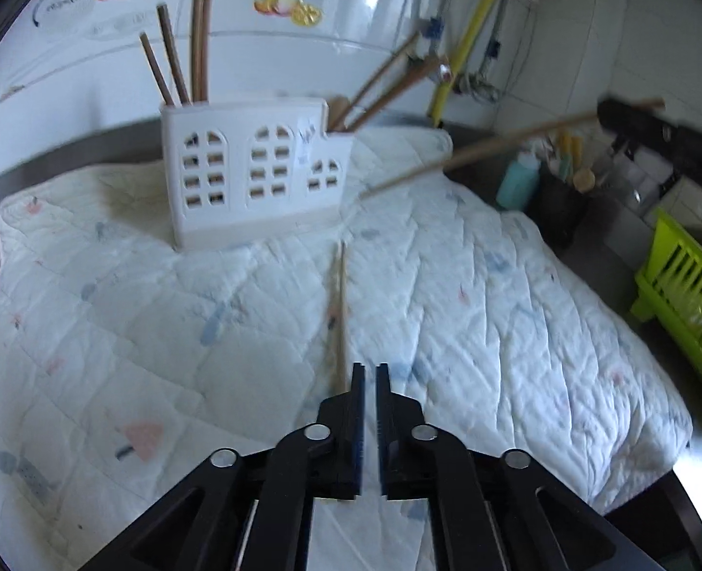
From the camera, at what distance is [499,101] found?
54.0 centimetres

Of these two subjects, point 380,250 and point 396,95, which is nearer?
point 396,95

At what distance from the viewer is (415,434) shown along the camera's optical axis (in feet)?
0.243

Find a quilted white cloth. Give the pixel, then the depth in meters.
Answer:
(122,298), 0.207 meters

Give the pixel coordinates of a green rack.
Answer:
[681,278]

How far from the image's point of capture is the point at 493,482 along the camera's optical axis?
57 mm

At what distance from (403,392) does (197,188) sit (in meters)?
0.239

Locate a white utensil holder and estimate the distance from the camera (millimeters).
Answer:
(257, 171), 253 millimeters

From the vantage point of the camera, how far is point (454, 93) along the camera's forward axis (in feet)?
1.571

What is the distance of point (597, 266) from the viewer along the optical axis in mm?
440

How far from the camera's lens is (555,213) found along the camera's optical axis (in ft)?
1.478

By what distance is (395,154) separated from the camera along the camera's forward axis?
0.483 m

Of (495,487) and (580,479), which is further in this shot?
(580,479)

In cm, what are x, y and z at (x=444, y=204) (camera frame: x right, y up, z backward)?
(14.5, 12.9, -44.7)

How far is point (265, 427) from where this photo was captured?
16.0 centimetres

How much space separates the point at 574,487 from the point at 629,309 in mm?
400

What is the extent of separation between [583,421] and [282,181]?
352 mm

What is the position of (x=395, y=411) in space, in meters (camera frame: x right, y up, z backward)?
(0.014, -0.040, -0.089)

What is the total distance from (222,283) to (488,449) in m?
0.242

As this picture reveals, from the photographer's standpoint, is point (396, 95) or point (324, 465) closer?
point (324, 465)
